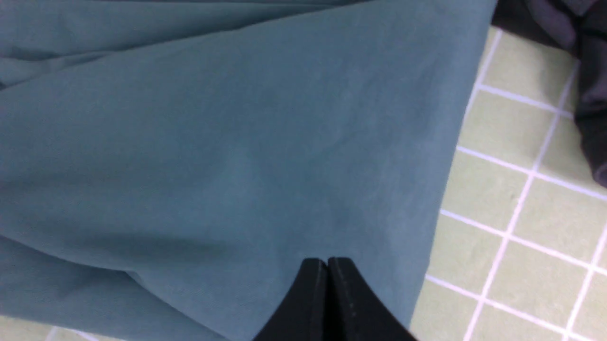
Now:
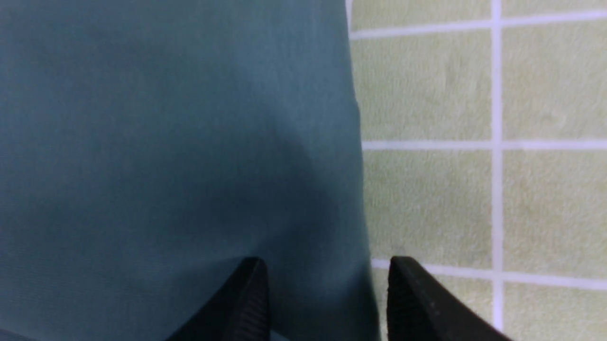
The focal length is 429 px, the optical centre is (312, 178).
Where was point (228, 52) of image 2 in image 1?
[363, 195]
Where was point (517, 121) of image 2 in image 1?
[497, 292]
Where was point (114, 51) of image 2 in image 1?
[297, 168]
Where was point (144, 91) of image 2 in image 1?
[307, 197]
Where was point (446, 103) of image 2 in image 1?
[466, 267]
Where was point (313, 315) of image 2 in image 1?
out of view
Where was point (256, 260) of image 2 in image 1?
on the gripper
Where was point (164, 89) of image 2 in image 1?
[318, 200]
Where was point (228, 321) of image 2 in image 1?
on the gripper
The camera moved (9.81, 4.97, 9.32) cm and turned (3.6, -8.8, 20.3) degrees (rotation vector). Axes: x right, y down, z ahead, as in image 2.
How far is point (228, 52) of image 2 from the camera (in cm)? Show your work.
Match in image 1: (363, 195)
Lens distortion: small
With the camera's turn undone = (363, 195) rotated by (-3.6, 8.8, -20.3) degrees = (438, 191)
Shift in x = 438 - 228 = 210 px
Pixels from centre = 438 - 312 = 126 px
Depth = (focal length * move right - pixels from centre * move ahead) / shift = (429 * 9.81 - 126 * 9.32) / 210 = (4208.49 - 1174.32) / 210 = 3034.17 / 210 = 14.4 cm
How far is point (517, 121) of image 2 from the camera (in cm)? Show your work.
Match in image 1: (497, 292)
Lens distortion: small
With the camera's turn undone = (497, 292) rotated by (-3.6, 8.8, -20.3) degrees = (621, 241)
Shift in y = 241 - 121 = 120 px
Pixels from centre = 241 - 178 = 63 px
Depth = (focal length * move down - pixels from centre * move ahead) / shift = (429 * 4.97 - 63 * 9.32) / 120 = (2132.13 - 587.16) / 120 = 1544.97 / 120 = 12.9 cm
